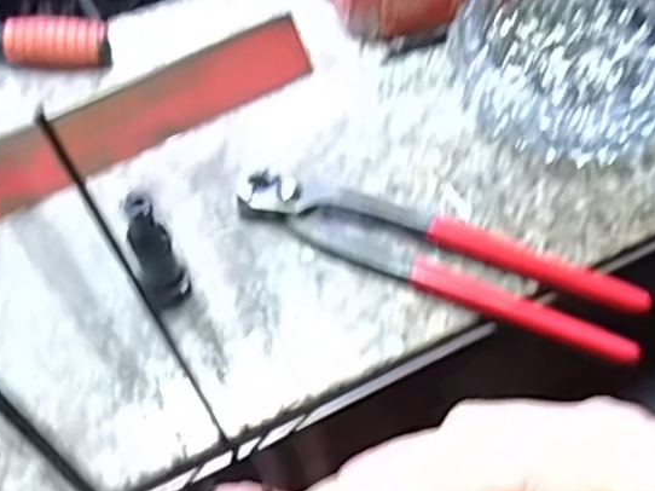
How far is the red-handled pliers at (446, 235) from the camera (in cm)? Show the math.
Opposite edges: (237, 196), (640, 348)
Actual size across the view ≈ 20.6 cm
Size in pixels = √((640 − 237)² + (348 − 196)²) = 431 px
Focal length ≈ 770 px
Distance = focal length × actual size ÷ size in pixels = 770 × 20.6 ÷ 431 = 36.8 cm
